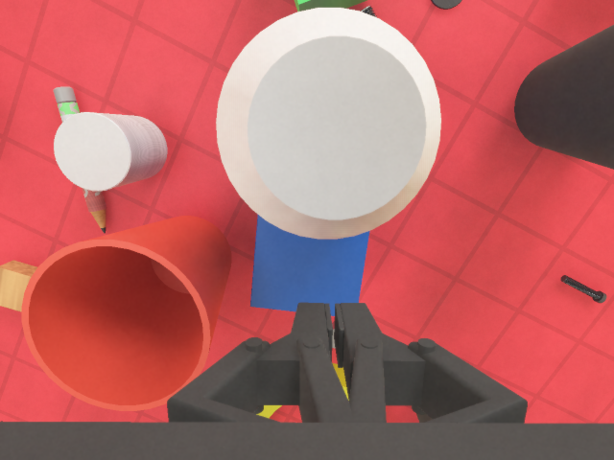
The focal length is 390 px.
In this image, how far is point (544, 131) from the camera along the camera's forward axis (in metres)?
0.206

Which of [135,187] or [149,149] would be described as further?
[135,187]

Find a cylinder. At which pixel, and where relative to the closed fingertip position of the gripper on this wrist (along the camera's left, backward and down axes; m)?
(108, 149), offset (0.109, -0.065, -0.072)

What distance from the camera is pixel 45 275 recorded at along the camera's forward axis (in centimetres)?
16.6

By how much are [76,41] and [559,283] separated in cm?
34.3

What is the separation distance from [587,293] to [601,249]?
0.099 ft

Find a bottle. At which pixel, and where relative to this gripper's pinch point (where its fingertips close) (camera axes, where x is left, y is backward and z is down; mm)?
(328, 123), offset (5, 68, -49)

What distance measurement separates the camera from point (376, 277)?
0.266m

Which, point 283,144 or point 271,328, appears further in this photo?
point 271,328

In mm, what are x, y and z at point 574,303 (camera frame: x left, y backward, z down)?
(-182, -267, 50)

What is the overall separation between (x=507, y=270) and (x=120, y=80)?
0.276m

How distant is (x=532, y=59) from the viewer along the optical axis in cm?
23.0

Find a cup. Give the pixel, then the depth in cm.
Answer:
(129,311), 22.8 cm

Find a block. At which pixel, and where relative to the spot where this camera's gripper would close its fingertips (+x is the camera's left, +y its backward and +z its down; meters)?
[305,268], offset (0.009, -0.071, -0.011)

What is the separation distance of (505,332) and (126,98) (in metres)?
0.294

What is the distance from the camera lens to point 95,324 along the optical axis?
0.205 meters

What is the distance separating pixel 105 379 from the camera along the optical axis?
7.41 inches

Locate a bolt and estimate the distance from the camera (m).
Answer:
(584, 289), 0.258 m

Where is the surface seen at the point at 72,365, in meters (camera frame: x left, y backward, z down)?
(0.109, -0.183, 0.063)

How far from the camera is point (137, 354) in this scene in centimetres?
20.8

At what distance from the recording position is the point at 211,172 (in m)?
0.251

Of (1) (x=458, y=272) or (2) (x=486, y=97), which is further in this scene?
(1) (x=458, y=272)
